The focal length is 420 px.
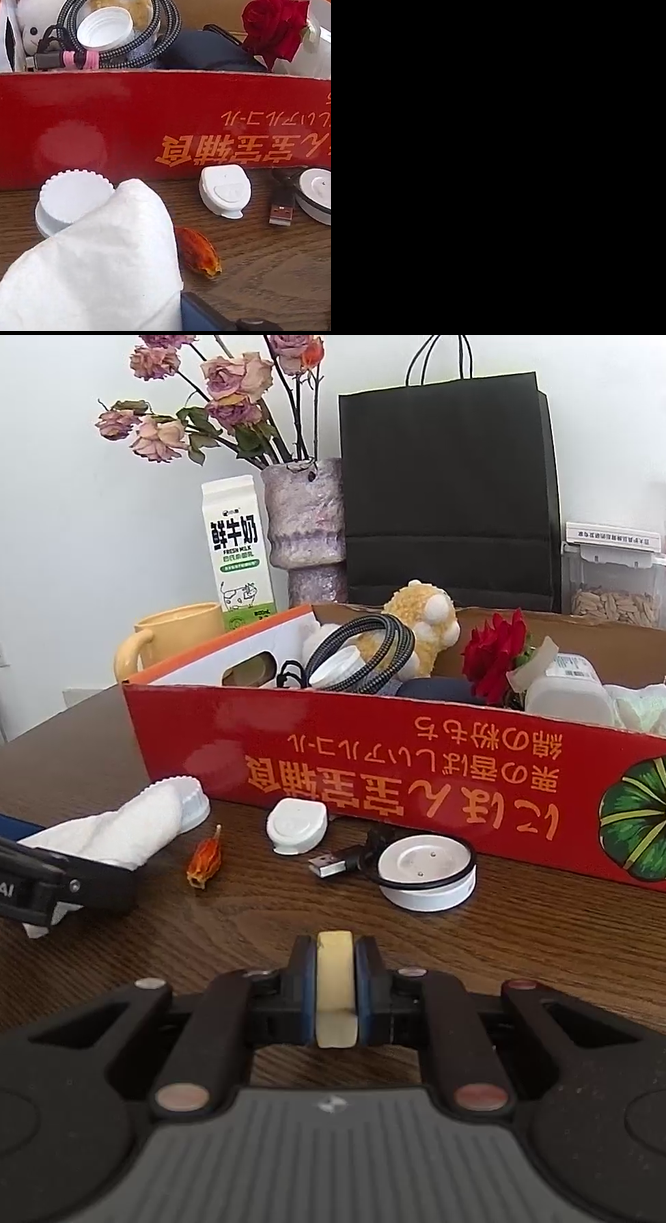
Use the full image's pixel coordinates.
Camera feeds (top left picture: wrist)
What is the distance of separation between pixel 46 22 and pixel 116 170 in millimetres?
165

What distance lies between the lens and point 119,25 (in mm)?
289

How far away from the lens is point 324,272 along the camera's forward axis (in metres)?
0.206

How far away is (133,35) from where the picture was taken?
0.297 m

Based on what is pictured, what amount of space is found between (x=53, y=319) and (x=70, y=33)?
0.222 meters

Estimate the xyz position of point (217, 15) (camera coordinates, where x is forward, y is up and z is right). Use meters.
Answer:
(0.420, 0.155, 0.059)

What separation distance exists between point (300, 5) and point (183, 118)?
0.467 feet

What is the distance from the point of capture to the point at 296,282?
19.7 centimetres

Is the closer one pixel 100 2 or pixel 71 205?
pixel 71 205

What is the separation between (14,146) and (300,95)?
5.90 inches

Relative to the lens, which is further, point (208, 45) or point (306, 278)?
point (208, 45)

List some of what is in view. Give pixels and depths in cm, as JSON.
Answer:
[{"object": "cap", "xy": [73, 202], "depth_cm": 18.6}, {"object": "tissue", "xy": [76, 328], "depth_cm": 13.0}]

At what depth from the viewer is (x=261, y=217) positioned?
228 mm

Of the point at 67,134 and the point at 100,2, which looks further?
the point at 100,2

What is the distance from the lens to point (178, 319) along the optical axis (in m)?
0.133

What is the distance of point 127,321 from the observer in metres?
0.132

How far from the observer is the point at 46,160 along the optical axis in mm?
204

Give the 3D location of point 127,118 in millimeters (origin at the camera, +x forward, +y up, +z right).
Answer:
(199, 22, -18)
